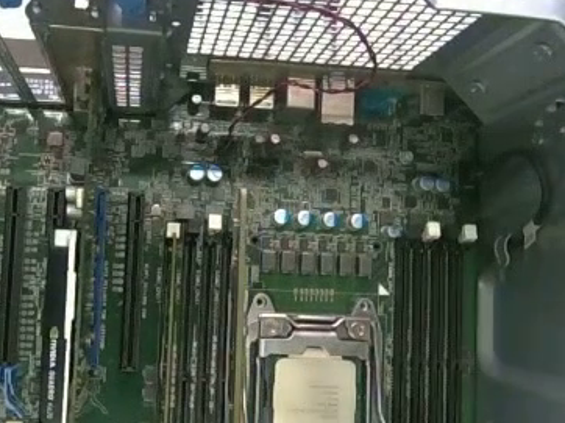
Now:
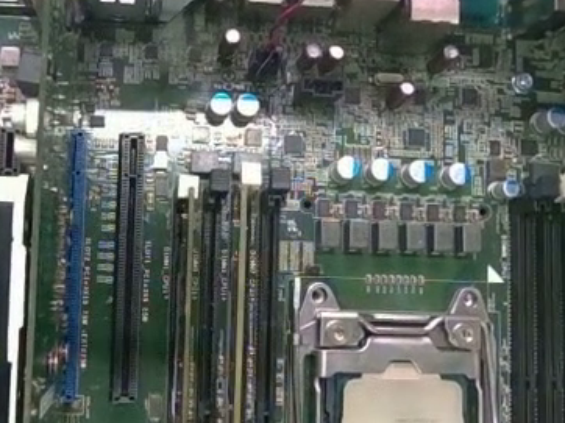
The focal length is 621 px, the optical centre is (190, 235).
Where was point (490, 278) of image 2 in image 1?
[380, 292]
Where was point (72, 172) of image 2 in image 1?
[97, 217]
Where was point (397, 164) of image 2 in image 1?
[317, 213]
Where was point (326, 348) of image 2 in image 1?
[264, 338]
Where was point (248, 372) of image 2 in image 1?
[212, 352]
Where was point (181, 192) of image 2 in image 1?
[168, 234]
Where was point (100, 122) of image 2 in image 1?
[115, 183]
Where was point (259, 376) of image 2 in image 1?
[219, 355]
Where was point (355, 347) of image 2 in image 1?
[284, 337]
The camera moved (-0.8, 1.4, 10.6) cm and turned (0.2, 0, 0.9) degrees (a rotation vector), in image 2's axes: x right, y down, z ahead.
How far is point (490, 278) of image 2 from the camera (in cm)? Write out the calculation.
Match in image 1: (380, 292)
Lens distortion: small
Corrected for the turn = (380, 292) rotated by (-0.2, 0, -0.9) degrees = (381, 291)
Shift in x = 381 - 490 = -109 px
Pixels from centre = 381 - 190 = 191 px
Depth = (focal length * move right - pixels from centre * move ahead) / shift = (621 * (-0.8) - 191 * 10.6) / (-109) = (-496.8 - 2024.6) / (-109) = -2521.4 / (-109) = 23.1 cm
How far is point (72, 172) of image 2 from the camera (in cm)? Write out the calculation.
Match in image 1: (97, 217)
Lens distortion: small
Corrected for the turn = (97, 217) rotated by (-0.2, 0, -0.9) degrees = (97, 221)
Shift in y = 221 - 172 = 49 px
Pixels from centre = 221 - 235 = -14 px
Depth = (focal length * move down - pixels from centre * move ahead) / shift = (621 * 1.4 - (-14) * 10.6) / 49 = (869.4 - (-148.4)) / 49 = 1017.8 / 49 = 20.8 cm
